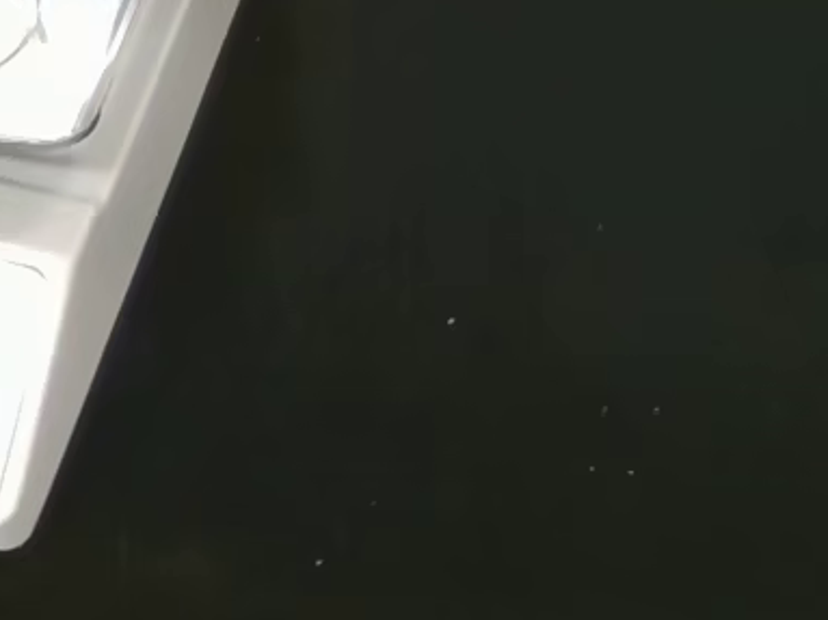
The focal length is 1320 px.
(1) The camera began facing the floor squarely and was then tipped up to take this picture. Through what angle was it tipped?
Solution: 31 deg
